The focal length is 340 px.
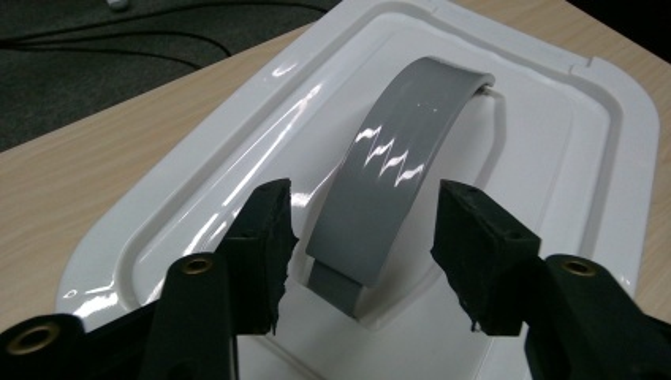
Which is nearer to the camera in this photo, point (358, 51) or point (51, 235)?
point (51, 235)

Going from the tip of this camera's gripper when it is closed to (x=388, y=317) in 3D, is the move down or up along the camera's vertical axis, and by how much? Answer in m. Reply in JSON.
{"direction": "down", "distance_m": 0.080}

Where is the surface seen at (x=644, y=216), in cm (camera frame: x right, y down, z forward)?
(23.5, 2.0, 25.9)

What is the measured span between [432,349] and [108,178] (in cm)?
27.8

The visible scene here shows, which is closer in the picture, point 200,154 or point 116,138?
point 200,154

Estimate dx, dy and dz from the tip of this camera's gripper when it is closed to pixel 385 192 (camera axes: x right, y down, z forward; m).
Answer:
(0.008, -0.007, 0.005)

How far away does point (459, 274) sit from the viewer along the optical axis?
0.296 feet

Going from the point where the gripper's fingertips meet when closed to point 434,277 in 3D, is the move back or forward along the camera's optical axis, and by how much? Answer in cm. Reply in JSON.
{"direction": "forward", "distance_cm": 13.3}

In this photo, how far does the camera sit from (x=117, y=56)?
3.964 feet

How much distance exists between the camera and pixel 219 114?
0.916 feet

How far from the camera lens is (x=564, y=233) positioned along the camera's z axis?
0.870 ft

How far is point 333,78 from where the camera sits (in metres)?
0.316

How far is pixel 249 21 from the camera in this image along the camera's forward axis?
1.336 metres

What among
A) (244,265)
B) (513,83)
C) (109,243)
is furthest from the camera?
(513,83)

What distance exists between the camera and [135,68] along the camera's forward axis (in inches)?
46.62

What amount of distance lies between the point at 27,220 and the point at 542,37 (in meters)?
0.538

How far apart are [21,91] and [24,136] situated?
0.199 meters

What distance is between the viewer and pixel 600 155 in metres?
0.300

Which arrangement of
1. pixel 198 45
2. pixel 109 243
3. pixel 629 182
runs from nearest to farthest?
1. pixel 109 243
2. pixel 629 182
3. pixel 198 45

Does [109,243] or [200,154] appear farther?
[200,154]

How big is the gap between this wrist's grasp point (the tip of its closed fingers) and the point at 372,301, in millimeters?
140

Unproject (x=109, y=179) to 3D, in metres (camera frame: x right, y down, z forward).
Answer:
(-0.182, -0.009, 0.276)

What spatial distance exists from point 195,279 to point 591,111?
0.388 meters

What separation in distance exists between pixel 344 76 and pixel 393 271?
183mm

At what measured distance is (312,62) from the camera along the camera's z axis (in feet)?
1.025

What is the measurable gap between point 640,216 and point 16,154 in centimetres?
49.9

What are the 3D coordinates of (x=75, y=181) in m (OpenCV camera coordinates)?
(-0.209, -0.007, 0.273)
